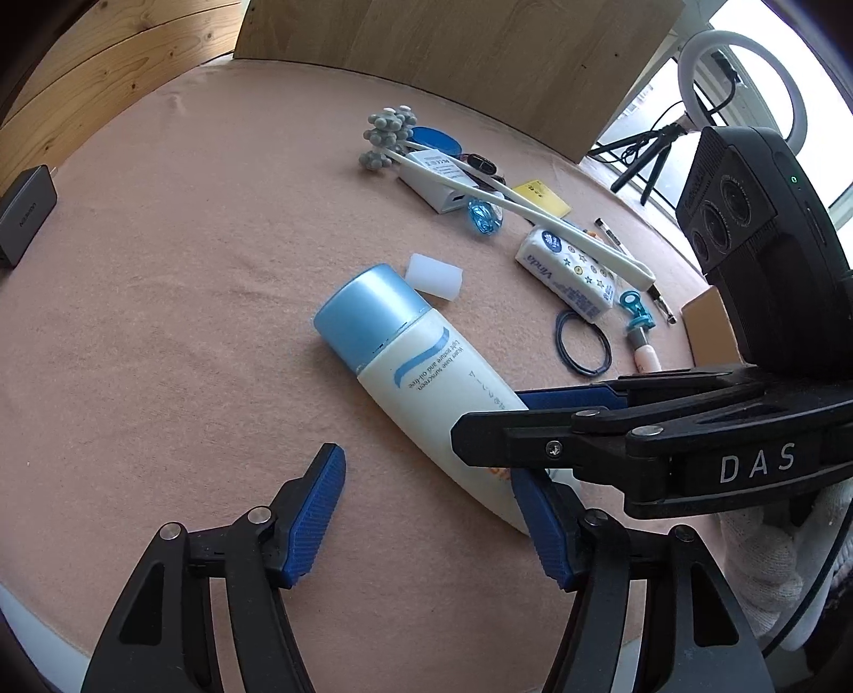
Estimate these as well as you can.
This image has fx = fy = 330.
Question: Camera distance of the white cap?
[A] 16 cm
[B] 32 cm
Answer: [A]

Question: Along its longest axis, how long is the white cap? Round it.
Answer: 3 cm.

Question: dist the yellow card at pixel (x=534, y=191) to the white cap at pixel (x=427, y=275)?
[A] 20 cm
[B] 40 cm
[C] 79 cm
Answer: [A]

